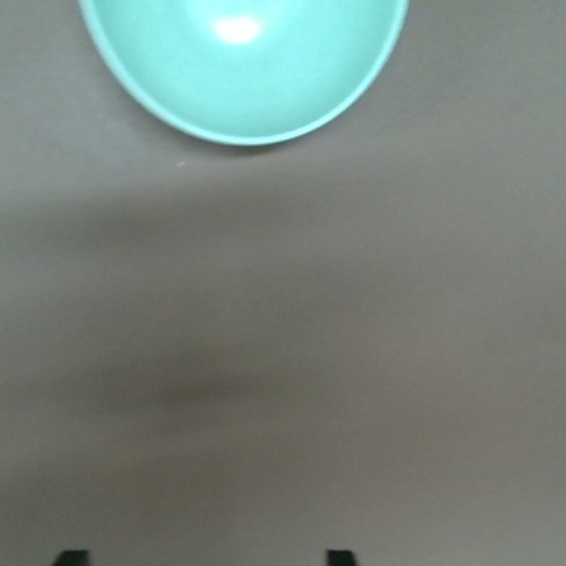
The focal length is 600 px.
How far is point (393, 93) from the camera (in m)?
0.31
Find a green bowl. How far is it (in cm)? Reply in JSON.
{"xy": [245, 48], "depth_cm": 28.9}
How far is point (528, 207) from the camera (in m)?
0.34
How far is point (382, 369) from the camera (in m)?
0.36
